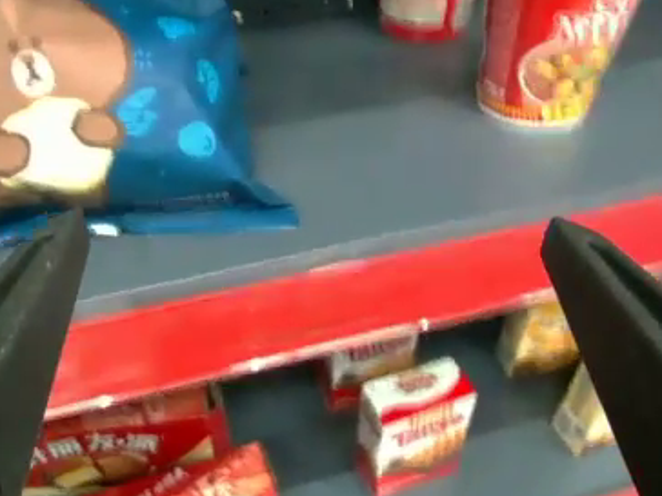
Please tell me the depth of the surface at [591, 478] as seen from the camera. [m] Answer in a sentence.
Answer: Relative to the camera, the surface at [591, 478] sits at a depth of 0.660 metres.
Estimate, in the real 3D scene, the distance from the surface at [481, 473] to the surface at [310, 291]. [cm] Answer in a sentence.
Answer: The 3D distance between the surface at [481, 473] and the surface at [310, 291] comes to 46.8 centimetres.
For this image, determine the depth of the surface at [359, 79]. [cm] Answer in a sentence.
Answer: The surface at [359, 79] appears at a camera distance of 42.1 centimetres.
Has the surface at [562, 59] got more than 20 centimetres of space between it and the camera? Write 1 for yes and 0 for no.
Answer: 1
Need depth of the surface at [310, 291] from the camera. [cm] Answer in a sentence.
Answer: The surface at [310, 291] lies at roughly 28.0 centimetres from the camera.
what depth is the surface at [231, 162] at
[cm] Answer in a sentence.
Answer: The surface at [231, 162] appears at a camera distance of 28.4 centimetres.
